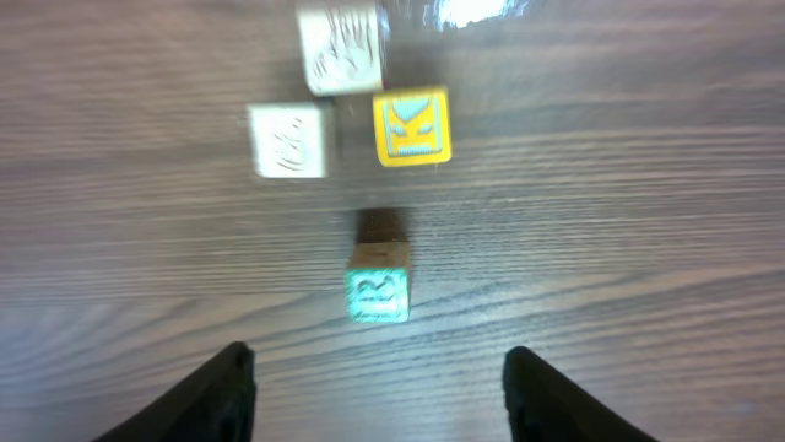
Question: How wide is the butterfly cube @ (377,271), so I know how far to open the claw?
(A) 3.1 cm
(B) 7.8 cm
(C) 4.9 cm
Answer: (A) 3.1 cm

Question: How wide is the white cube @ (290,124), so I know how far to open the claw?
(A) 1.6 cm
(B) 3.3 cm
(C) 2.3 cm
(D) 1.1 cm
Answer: (B) 3.3 cm

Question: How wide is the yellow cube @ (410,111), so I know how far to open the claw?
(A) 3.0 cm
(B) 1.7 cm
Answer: (A) 3.0 cm

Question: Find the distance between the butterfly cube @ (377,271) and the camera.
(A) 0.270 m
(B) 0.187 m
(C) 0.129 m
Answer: (B) 0.187 m

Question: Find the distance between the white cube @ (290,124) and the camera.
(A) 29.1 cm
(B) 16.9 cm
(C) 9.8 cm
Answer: (B) 16.9 cm

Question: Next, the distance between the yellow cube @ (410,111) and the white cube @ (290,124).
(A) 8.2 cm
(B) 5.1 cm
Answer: (B) 5.1 cm

